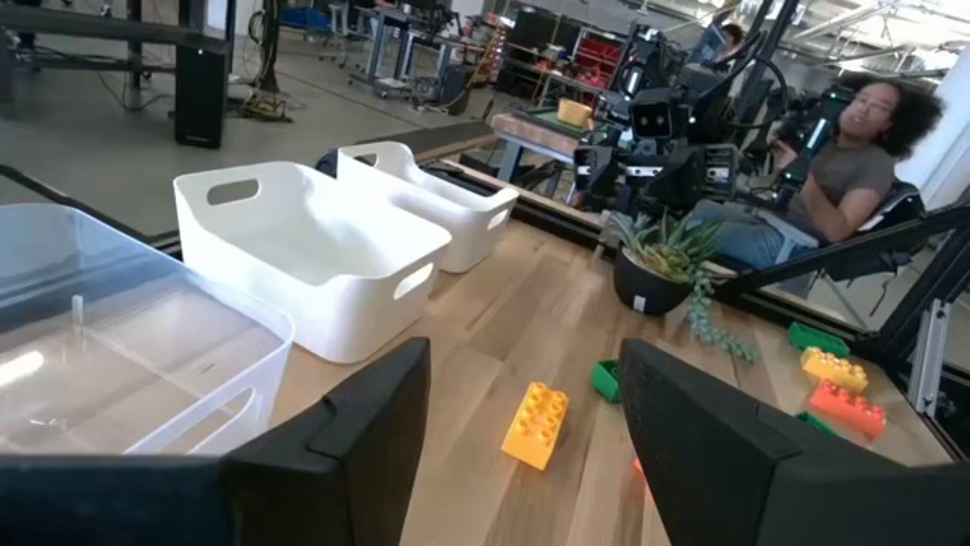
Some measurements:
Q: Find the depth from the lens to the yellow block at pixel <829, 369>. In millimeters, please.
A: 574 mm.
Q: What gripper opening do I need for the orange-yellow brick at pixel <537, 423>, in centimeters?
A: 3.0 cm.
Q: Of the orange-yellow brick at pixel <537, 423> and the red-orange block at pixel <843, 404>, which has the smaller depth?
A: The orange-yellow brick.
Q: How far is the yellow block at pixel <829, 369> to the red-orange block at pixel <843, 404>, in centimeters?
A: 8.4 cm.
